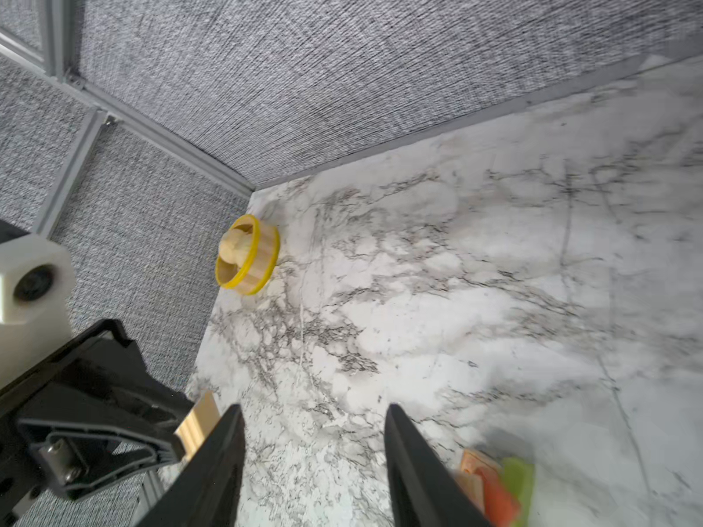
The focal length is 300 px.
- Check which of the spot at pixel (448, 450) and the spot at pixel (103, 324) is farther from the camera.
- the spot at pixel (448, 450)
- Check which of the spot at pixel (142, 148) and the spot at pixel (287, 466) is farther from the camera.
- the spot at pixel (142, 148)
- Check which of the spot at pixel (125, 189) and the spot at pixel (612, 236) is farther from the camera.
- the spot at pixel (125, 189)
